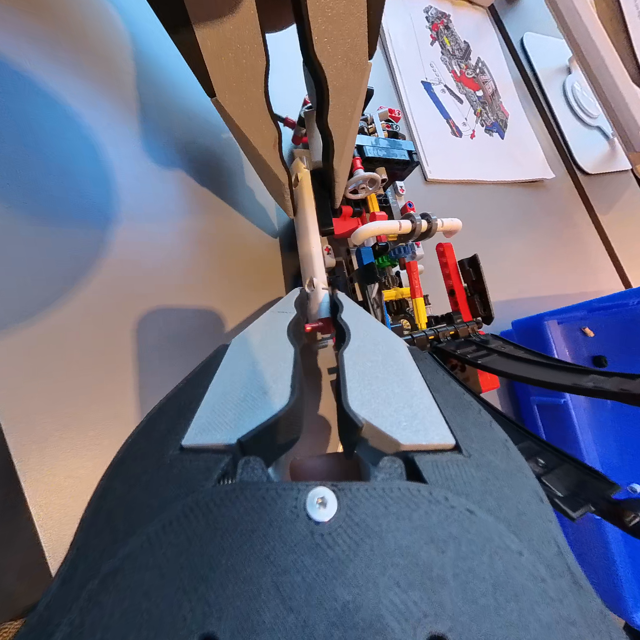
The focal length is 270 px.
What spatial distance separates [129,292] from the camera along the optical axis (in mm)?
157

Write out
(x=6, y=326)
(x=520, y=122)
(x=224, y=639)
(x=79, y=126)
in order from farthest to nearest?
(x=520, y=122) > (x=79, y=126) > (x=6, y=326) > (x=224, y=639)

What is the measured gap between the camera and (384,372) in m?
0.085

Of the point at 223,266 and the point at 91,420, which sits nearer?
the point at 91,420

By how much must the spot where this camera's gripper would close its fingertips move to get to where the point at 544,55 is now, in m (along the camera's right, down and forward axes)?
(0.327, -0.371, 0.238)

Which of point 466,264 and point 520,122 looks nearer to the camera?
point 466,264

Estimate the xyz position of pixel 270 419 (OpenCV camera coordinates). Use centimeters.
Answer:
(-1.3, 2.6, 6.9)

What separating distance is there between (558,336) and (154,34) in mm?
367

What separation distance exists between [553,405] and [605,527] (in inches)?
3.10

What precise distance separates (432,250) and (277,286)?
0.487ft

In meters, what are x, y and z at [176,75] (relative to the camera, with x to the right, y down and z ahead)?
(-0.103, -0.176, 0.193)

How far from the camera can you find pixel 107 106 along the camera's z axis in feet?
0.567

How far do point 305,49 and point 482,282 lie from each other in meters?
0.153

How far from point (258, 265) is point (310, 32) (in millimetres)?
117

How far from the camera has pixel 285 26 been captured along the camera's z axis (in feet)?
0.459

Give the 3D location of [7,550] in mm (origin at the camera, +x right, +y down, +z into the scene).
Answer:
(-195, 144, 168)

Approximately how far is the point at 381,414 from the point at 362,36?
0.147 m

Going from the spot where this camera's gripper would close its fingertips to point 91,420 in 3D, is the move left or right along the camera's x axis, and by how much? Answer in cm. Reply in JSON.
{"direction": "left", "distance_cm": 11.8}

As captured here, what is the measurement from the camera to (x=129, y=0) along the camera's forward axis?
191 millimetres

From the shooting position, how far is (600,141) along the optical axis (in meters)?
0.394

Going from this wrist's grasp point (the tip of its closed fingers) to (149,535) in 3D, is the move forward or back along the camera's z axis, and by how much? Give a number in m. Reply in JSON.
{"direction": "back", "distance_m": 0.107}

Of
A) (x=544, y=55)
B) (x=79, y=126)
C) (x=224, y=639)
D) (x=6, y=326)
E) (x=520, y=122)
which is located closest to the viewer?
(x=224, y=639)

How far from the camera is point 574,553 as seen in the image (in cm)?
20.1

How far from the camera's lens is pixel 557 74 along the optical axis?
1.290 ft

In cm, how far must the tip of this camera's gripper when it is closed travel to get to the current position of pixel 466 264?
10.2

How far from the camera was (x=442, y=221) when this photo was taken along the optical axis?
16.5 cm

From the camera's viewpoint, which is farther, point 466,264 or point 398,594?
point 466,264
